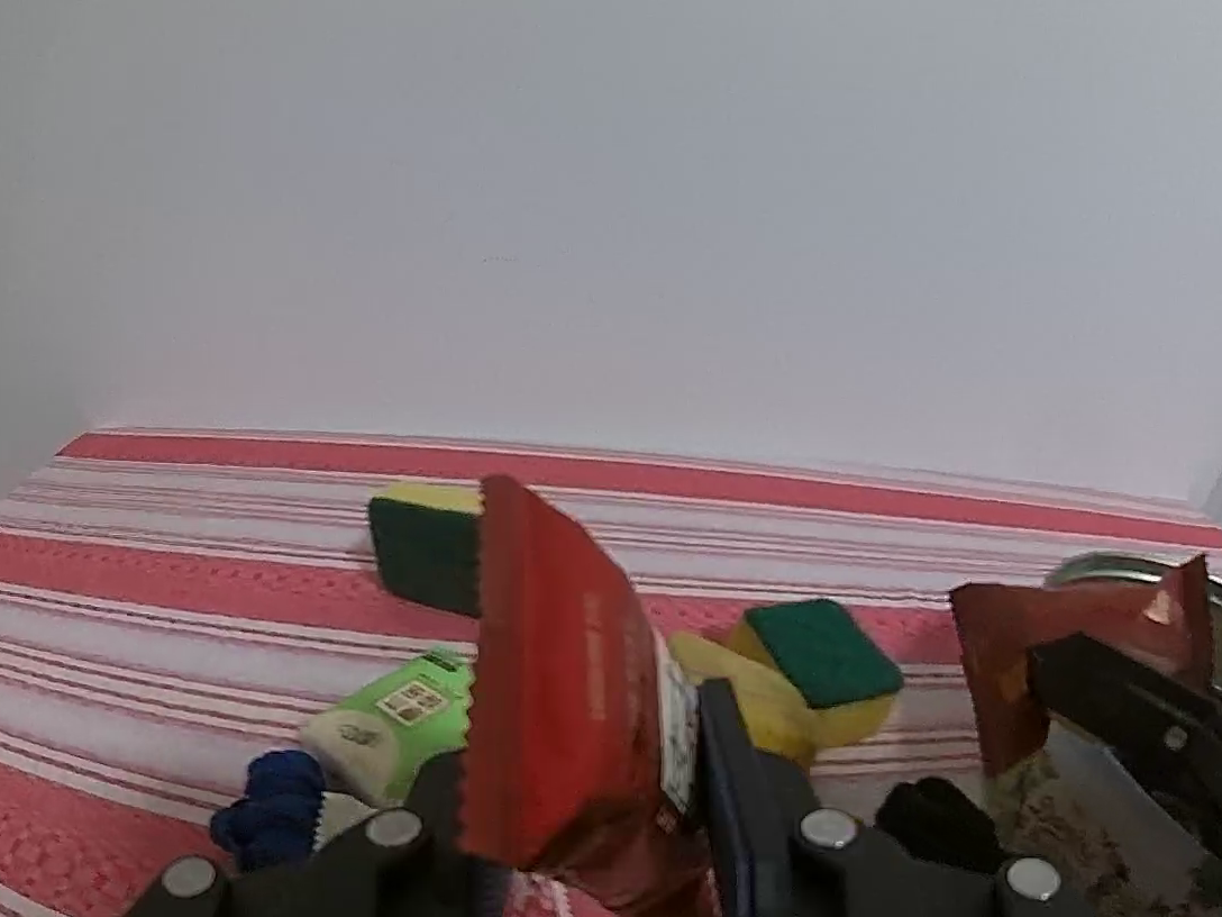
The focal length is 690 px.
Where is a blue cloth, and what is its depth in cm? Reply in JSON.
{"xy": [271, 825], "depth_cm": 16.6}
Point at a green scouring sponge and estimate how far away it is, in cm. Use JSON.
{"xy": [427, 525], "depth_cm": 28.6}
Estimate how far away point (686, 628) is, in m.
0.322
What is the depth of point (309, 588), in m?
0.316
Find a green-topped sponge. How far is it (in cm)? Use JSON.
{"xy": [813, 642], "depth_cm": 27.3}
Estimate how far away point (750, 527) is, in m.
0.424
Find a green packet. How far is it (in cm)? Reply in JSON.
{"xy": [402, 718], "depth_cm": 21.3}
